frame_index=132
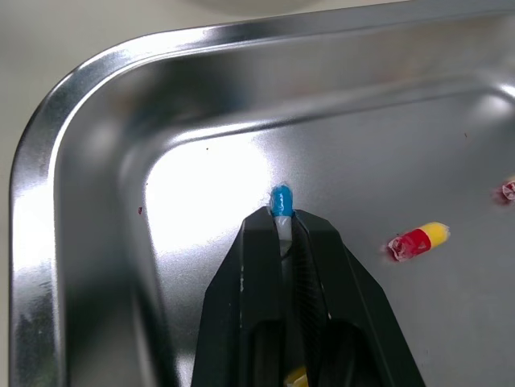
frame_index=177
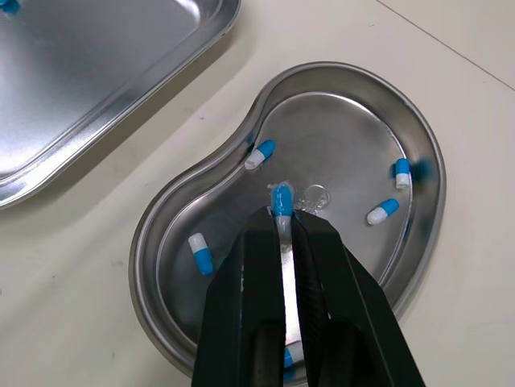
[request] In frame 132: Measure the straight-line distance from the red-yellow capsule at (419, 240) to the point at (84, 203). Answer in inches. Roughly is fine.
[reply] Around 4 in, point to point.
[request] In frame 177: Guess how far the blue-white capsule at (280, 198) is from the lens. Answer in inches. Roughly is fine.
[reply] Its depth is about 4 in.
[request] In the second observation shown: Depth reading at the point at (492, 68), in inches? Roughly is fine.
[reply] The depth is 9 in.
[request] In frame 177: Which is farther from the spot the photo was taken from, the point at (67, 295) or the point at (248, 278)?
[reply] The more distant is the point at (67, 295).
